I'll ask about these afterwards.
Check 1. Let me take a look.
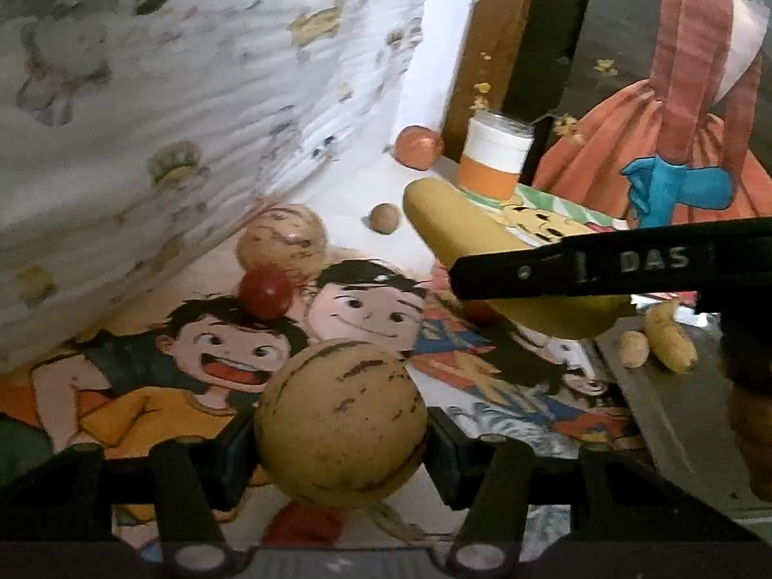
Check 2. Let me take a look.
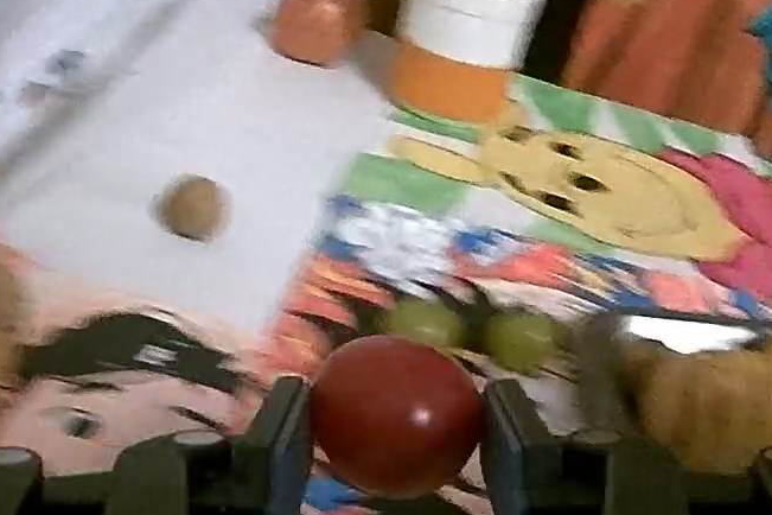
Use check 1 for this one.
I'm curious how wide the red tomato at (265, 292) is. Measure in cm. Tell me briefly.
Roughly 3.0 centimeters.
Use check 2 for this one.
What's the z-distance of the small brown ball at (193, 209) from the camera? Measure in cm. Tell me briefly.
Approximately 36.3 centimeters.
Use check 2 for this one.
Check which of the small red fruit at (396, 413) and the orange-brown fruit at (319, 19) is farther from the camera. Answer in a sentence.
I'd go with the orange-brown fruit.
